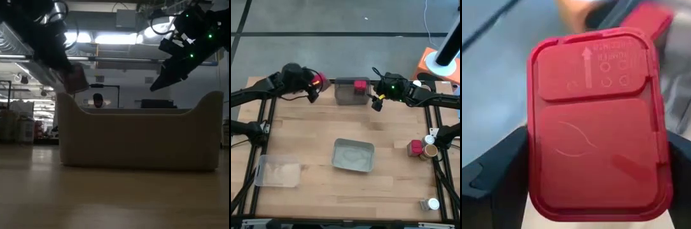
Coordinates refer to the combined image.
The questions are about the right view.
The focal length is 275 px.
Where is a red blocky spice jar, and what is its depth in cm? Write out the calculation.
Pixel: (596, 128)
Edge pixels: (597, 31), (601, 221)
Size in pixels = √((601 − 597)² + (221 − 31)²) = 190 px
True size ≈ 6.3 cm
Distance = focal length × true size ÷ size in pixels = 275 × 6.3 ÷ 190 = 9.1 cm
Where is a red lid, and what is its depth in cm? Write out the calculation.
Pixel: (596, 73)
Edge pixels: (597, 31), (601, 219)
Size in pixels = √((601 − 597)² + (219 − 31)²) = 188 px
True size ≈ 6.2 cm
Distance = focal length × true size ÷ size in pixels = 275 × 6.2 ÷ 188 = 9.1 cm
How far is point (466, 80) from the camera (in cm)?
161.7
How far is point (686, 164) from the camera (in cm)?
7.9
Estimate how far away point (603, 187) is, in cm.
8.5
